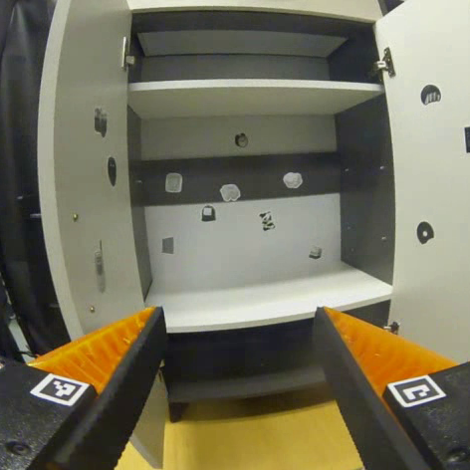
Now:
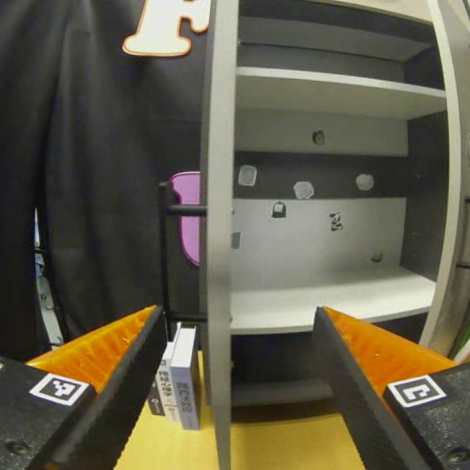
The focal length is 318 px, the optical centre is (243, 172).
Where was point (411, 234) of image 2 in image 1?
[347, 229]
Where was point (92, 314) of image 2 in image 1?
[50, 321]
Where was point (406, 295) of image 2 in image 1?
[347, 290]
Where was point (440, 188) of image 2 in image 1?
[377, 180]
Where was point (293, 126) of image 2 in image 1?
[214, 132]
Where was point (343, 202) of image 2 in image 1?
[272, 202]
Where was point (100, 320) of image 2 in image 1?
[59, 325]
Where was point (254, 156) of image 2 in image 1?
[178, 164]
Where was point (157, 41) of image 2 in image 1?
hidden
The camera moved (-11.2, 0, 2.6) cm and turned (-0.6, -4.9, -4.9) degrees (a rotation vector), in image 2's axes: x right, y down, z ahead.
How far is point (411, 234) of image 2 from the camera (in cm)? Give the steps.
Match in image 1: (347, 229)
Lens distortion: too large to triangulate
Estimated depth ≈ 71.8 cm
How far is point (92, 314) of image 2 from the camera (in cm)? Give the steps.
Match in image 1: (50, 321)
Lens distortion: too large to triangulate
Estimated depth ≈ 69.4 cm
